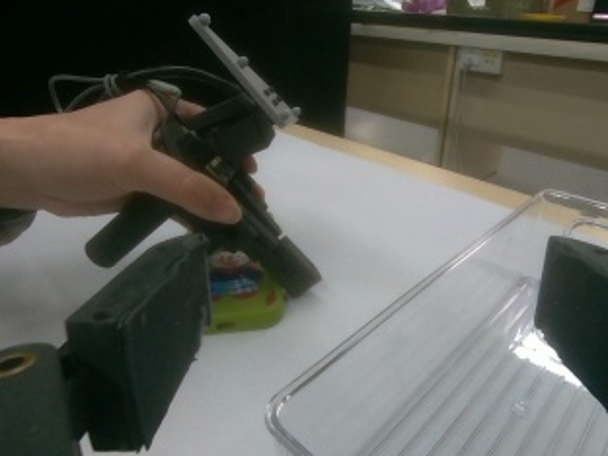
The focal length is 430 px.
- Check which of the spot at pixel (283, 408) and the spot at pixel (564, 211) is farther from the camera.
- the spot at pixel (564, 211)
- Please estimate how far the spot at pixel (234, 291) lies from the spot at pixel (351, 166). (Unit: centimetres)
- 29.1cm
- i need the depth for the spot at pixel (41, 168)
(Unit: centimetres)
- 21.6cm
